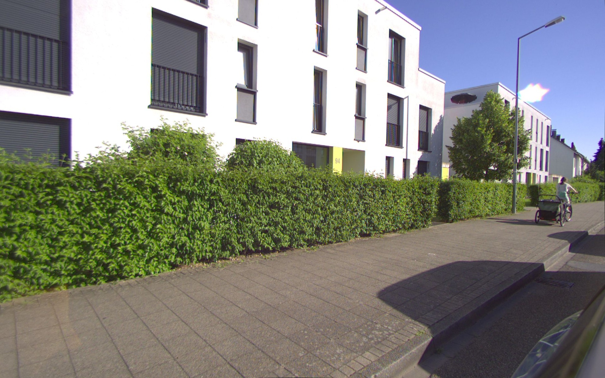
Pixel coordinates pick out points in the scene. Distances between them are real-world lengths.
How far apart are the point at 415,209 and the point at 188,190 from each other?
22.2ft

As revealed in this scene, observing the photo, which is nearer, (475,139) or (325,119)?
(325,119)

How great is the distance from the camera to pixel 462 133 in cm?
1719

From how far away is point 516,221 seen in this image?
447 inches

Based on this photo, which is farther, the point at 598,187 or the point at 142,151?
the point at 598,187

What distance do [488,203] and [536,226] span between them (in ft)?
9.19

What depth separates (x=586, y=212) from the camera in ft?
53.0

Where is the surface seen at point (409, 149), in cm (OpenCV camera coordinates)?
(556, -172, 1567)

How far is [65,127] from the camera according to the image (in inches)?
264

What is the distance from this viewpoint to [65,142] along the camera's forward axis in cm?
674

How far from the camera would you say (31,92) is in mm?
6201

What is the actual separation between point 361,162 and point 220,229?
31.3 feet

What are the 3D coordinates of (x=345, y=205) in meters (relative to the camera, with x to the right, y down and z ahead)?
(1.05, 0.44, 6.99)

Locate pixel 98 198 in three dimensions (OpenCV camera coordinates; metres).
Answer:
(-2.53, 0.16, 3.95)

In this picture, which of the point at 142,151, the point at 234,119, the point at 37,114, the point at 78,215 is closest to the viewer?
the point at 78,215

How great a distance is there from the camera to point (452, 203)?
429 inches

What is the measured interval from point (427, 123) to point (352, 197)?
12241mm

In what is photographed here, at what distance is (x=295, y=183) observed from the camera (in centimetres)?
597

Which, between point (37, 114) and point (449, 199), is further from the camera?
point (449, 199)

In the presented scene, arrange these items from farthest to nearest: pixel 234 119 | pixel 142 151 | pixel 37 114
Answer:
pixel 234 119 → pixel 37 114 → pixel 142 151

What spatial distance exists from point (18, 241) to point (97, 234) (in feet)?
2.44

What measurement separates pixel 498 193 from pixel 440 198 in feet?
15.1

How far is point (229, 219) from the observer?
16.9ft
